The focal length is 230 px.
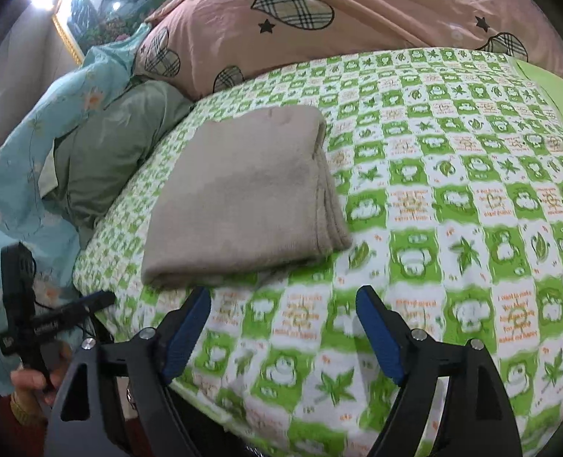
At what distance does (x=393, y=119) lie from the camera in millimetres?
265

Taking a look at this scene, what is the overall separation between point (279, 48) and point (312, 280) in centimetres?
58.7

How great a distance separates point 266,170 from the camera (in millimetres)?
226

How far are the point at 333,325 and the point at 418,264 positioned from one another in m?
0.071

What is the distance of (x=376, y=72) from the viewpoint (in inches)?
13.88

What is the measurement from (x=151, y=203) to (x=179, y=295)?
261 mm

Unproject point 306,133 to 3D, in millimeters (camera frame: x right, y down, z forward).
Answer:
(29, -110, 245)

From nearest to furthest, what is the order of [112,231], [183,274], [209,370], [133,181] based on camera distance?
[209,370] < [183,274] < [112,231] < [133,181]

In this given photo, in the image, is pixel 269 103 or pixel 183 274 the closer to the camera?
pixel 183 274

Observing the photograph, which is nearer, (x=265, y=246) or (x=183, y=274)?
(x=265, y=246)

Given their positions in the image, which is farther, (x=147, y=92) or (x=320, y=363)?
(x=147, y=92)

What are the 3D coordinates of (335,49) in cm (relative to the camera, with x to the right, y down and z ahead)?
(13.4, -44.7, 42.2)

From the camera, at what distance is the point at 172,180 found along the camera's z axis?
28.6cm

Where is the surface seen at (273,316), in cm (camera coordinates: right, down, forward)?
(-0.6, 7.0, 16.8)

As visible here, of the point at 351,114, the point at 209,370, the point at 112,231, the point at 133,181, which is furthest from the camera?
the point at 133,181

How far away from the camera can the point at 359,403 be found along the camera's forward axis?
0.097 metres

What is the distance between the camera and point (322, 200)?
17.7 cm

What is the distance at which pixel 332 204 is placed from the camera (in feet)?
0.622

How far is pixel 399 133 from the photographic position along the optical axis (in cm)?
23.9

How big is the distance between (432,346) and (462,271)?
0.268 ft

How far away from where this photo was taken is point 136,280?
268mm

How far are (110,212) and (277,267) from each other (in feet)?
1.845

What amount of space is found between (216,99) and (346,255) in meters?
0.628
